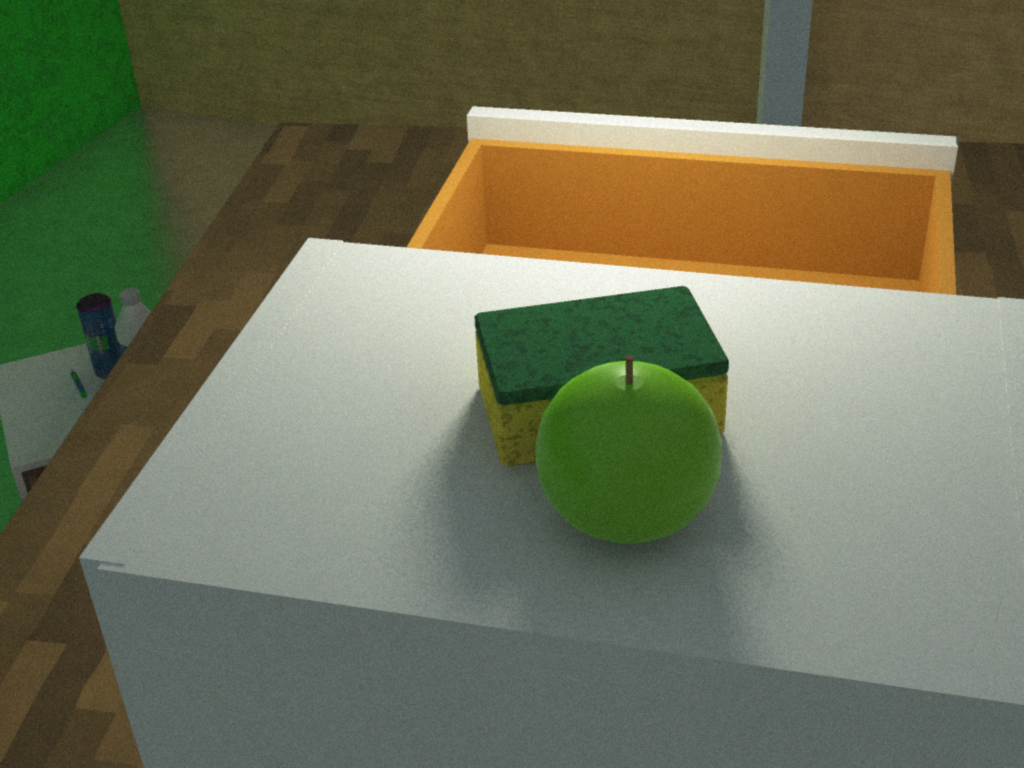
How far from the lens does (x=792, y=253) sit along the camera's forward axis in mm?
797

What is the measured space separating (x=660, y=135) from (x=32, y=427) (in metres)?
1.53

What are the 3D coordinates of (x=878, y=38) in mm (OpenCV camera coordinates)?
(931, -877, 3424)

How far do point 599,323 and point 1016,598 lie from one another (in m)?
0.18

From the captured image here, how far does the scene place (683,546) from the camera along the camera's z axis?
1.516 feet

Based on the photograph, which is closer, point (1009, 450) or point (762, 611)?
point (762, 611)

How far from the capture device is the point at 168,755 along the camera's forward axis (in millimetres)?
520

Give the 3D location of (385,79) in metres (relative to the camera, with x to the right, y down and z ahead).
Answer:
(-0.380, -0.915, 4.050)

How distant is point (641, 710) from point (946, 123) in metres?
3.32

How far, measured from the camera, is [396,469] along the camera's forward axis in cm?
50.2

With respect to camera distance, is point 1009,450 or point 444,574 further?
point 1009,450

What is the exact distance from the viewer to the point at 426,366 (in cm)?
55.6

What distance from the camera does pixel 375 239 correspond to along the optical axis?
1.76 metres

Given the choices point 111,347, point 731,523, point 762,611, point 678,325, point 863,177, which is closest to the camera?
point 762,611

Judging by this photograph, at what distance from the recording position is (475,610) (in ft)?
1.45

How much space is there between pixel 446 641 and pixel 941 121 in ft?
10.93

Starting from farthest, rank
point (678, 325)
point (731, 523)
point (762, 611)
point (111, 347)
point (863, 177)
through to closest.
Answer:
point (111, 347) → point (863, 177) → point (678, 325) → point (731, 523) → point (762, 611)

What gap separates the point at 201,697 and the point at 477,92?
3.60 m

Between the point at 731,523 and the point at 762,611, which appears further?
the point at 731,523

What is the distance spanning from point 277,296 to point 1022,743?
1.174 ft

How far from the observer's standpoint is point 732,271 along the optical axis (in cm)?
80.4

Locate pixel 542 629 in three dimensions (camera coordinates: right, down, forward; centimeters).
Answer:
(1.0, 7.9, 43.3)

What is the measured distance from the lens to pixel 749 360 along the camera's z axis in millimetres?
550
